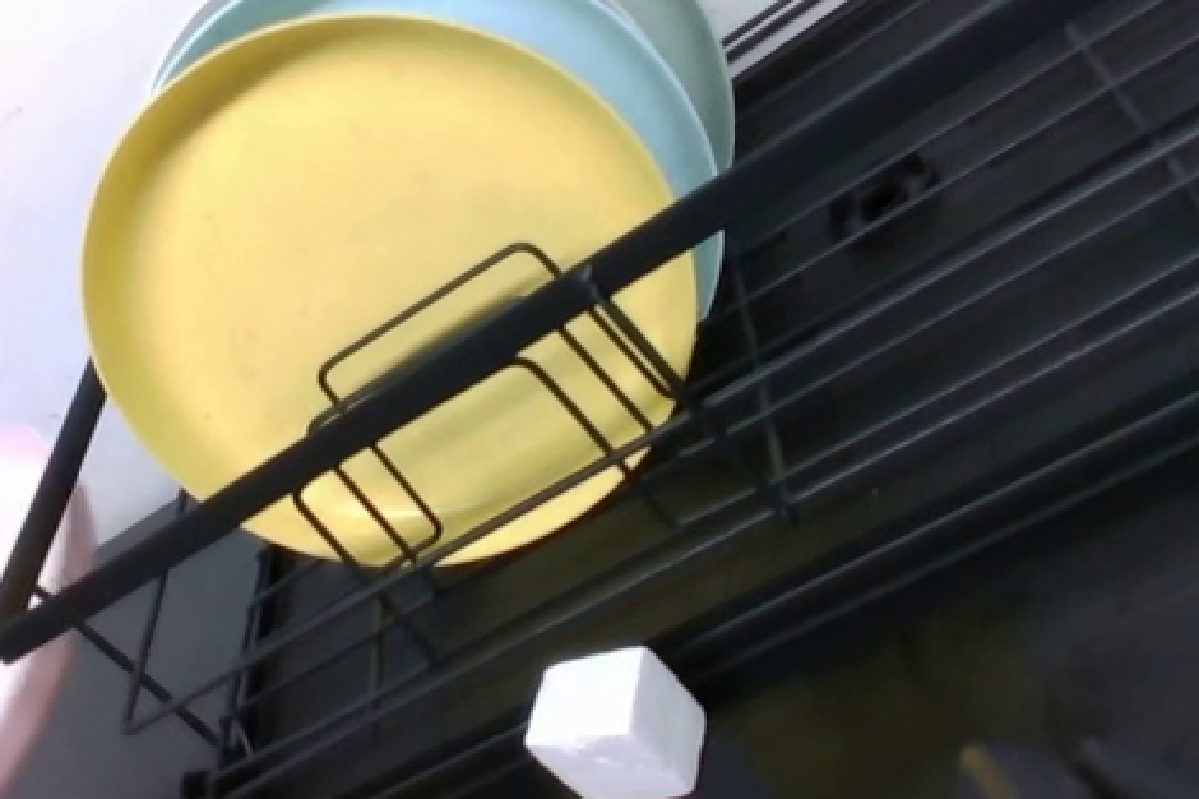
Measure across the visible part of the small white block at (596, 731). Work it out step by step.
Actual size ≈ 5.2 cm
Endpoints: (526, 742), (702, 715)
Size in pixels = √((702 − 526)² + (742 − 715)²) = 178 px
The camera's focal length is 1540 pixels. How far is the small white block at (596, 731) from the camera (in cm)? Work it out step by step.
Depth = focal length × actual size / size in pixels = 1540 × 5.2 / 178 = 45.0 cm
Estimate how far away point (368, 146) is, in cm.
46.9
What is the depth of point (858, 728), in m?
0.405
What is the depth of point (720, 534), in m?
0.459
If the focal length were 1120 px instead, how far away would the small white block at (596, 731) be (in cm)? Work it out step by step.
Depth = focal length × actual size / size in pixels = 1120 × 5.2 / 178 = 32.7 cm
